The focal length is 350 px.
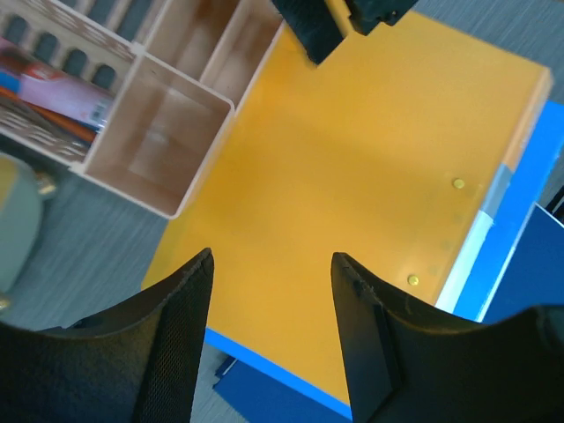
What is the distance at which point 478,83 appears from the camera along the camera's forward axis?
274mm

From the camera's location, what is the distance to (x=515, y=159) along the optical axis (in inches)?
10.91

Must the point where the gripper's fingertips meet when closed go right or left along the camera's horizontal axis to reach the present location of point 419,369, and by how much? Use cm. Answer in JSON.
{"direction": "right", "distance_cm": 2.8}

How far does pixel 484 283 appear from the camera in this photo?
280 millimetres

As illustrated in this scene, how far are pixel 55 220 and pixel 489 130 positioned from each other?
36.5 cm

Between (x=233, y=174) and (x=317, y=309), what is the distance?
134 millimetres

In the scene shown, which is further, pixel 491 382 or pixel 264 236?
pixel 264 236

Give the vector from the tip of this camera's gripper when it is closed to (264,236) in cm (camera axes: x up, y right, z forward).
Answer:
(-0.1, -1.2, 14.3)

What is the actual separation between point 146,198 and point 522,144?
294 mm

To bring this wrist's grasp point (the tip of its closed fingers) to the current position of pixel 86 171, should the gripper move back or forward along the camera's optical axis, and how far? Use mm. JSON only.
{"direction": "forward", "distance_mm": 66}

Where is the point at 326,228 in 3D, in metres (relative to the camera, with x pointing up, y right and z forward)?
(-0.013, 0.036, 0.286)

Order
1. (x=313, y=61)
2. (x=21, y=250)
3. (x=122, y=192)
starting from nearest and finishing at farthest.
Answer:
(x=313, y=61), (x=122, y=192), (x=21, y=250)

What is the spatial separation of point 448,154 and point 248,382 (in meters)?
0.256

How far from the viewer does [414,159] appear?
27.8cm

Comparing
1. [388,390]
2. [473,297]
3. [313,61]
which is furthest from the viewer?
[473,297]

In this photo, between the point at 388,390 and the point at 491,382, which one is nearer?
the point at 491,382

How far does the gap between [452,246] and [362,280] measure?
0.198 meters

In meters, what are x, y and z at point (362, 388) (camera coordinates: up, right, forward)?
(-0.051, 0.023, 0.100)

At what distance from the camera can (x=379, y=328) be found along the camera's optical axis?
85 millimetres

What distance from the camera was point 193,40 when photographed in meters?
0.281

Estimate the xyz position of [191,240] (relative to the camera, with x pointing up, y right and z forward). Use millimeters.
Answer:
(-23, -79, 302)

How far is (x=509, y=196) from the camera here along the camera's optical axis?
28.2 cm

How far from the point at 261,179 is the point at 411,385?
237 mm

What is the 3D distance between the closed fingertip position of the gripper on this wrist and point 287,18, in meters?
0.107

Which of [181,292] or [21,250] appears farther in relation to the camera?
[21,250]

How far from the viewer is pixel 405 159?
278 millimetres

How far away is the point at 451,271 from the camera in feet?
0.894
